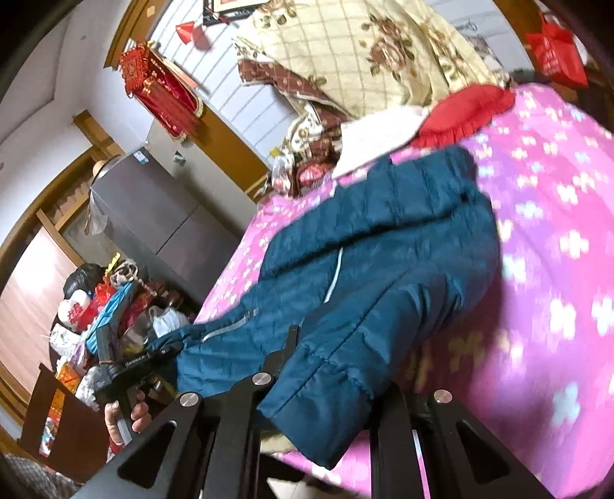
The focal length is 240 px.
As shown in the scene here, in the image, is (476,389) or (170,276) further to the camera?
(170,276)

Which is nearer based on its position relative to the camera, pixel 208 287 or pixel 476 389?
pixel 476 389

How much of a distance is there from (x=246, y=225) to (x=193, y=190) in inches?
23.94

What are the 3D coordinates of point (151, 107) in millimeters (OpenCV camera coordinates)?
(-1215, -1281, 1186)

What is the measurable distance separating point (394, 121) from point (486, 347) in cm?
76.7

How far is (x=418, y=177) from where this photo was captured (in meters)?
0.345

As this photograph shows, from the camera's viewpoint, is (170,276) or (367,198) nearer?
(367,198)

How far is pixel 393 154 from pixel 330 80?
549 mm

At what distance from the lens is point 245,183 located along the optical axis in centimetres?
162.1

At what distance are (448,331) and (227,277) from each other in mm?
873

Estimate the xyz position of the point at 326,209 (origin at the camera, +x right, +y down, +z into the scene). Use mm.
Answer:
(36, -132, 478)

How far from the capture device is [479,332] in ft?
0.663

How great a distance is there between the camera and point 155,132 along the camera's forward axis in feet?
4.803

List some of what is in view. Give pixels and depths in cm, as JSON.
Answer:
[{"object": "grey cabinet", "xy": [164, 218], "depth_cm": 135.2}]

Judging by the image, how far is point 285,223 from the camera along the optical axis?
0.913 meters

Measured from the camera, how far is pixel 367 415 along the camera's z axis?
6.9 centimetres

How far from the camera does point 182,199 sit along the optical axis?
4.855 ft

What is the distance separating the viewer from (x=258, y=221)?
116.3 centimetres
